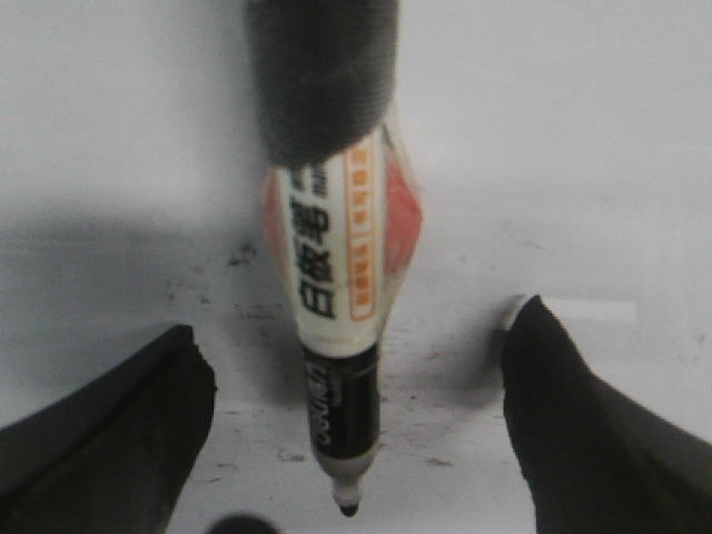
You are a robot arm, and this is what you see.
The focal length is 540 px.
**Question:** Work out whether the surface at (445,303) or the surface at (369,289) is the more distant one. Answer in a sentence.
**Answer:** Between the surface at (445,303) and the surface at (369,289), the object deeper in the scene is the surface at (445,303).

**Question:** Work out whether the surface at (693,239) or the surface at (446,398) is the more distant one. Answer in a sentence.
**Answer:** Between the surface at (693,239) and the surface at (446,398), the object deeper in the scene is the surface at (446,398).

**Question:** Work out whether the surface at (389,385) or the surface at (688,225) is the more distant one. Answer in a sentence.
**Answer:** Between the surface at (389,385) and the surface at (688,225), the object deeper in the scene is the surface at (389,385).

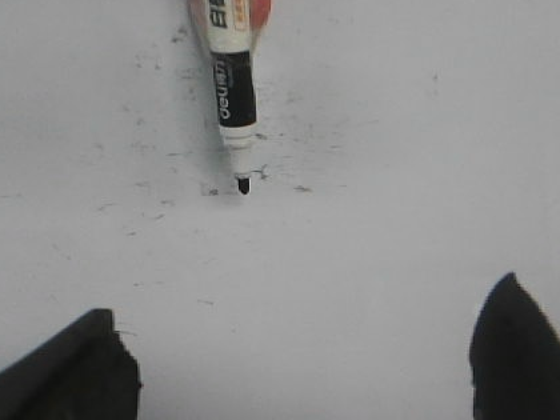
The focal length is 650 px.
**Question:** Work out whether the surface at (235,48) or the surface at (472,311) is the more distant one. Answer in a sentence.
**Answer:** Between the surface at (235,48) and the surface at (472,311), the object deeper in the scene is the surface at (472,311).

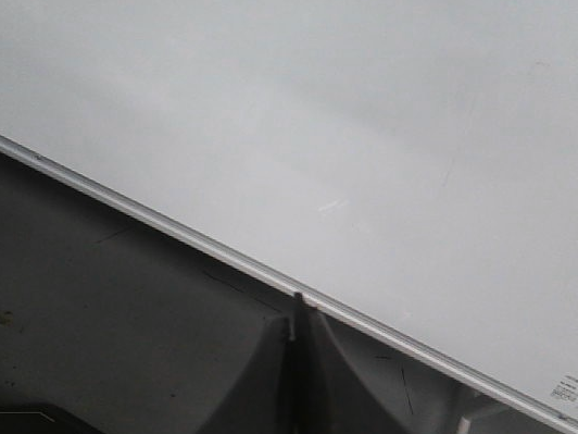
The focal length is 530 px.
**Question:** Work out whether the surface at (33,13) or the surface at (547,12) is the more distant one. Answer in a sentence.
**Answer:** Between the surface at (33,13) and the surface at (547,12), the object deeper in the scene is the surface at (33,13).

